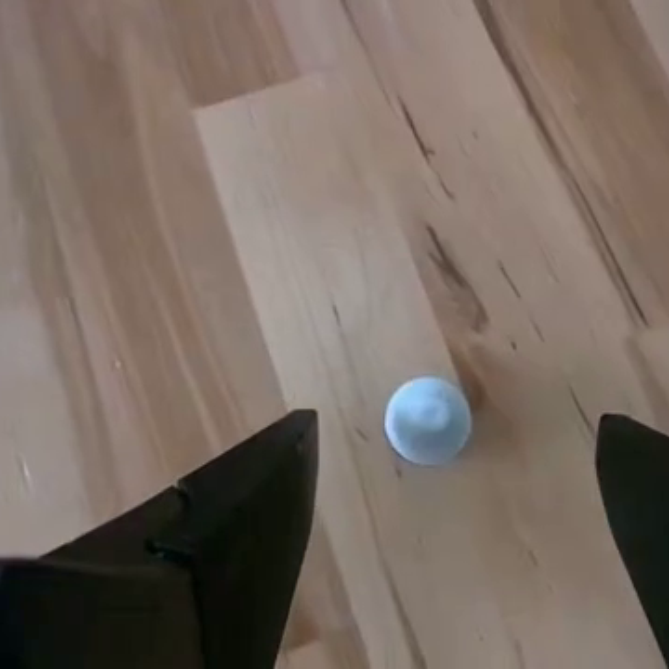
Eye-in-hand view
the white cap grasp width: 1.7 centimeters
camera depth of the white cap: 11.3 centimeters
